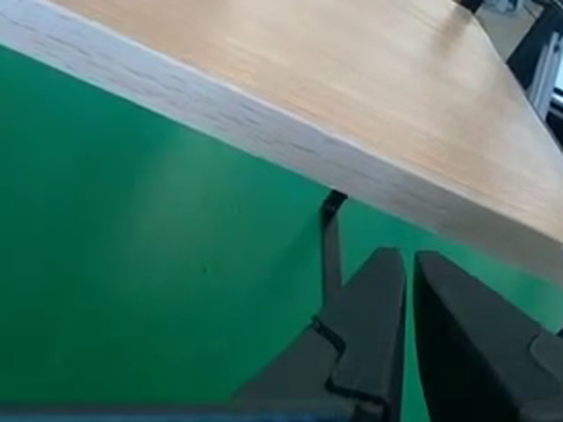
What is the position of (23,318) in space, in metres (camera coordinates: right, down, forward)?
(-0.081, 0.034, 0.208)

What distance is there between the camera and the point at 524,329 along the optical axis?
0.235ft

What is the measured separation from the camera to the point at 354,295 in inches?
3.34

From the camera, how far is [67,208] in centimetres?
24.9

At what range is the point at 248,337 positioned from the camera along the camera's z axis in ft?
0.792

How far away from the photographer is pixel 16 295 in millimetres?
213

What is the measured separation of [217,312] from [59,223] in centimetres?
6.8

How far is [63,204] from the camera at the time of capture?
0.248m

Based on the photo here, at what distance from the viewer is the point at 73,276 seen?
0.226m

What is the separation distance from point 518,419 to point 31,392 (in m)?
0.171

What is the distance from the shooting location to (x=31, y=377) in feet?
0.651

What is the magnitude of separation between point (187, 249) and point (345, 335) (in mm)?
191

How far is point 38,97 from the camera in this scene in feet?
0.923

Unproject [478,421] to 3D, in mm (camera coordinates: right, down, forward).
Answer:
(23, 24, 70)

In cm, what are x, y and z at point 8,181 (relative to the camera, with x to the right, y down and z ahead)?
(-10.2, -1.2, 24.6)

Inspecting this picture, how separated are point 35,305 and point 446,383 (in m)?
0.166

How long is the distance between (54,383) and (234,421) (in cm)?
18.2
